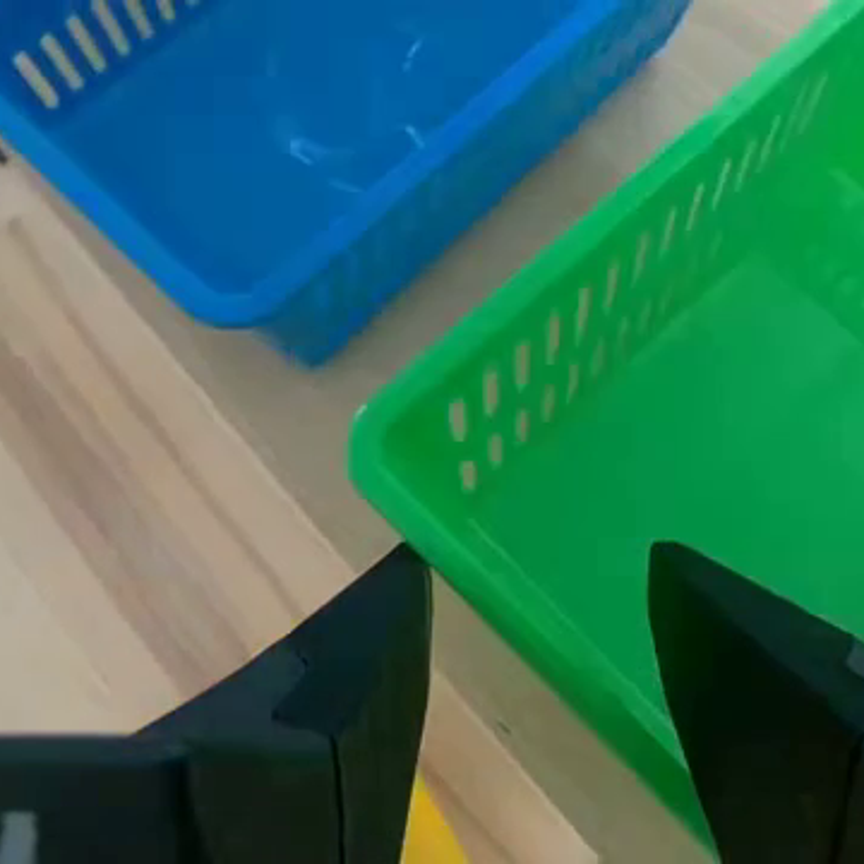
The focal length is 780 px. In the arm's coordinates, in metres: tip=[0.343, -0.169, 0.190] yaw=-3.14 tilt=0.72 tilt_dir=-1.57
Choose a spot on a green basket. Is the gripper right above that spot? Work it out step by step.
Green basket: at (862, 363)
Spot straight below the gripper: (509, 673)
Gap right in the picture ~ 0.116 m
Gap up in the picture ~ 0.094 m
Picture right, in the arm's axes = (cos(yaw), sin(yaw)) = (cos(-3.14), sin(-3.14)) = (-1.000, -0.002)
Picture up, in the arm's axes = (-sin(yaw), cos(yaw)) = (0.002, -1.000)
Move = gap right * picture right + gap up * picture up = 0.116 * (-1.000, -0.002) + 0.094 * (0.002, -1.000) = (-0.116, -0.094) m
Goal = tip + move = (0.343, -0.169) + (-0.116, -0.094) = (0.227, -0.263) m
Length of the move = sqrt((-0.116)**2 + (-0.094)**2) = 0.149 m
Lined up (within 0.02 m)? 0.149 >= 0.02, so no
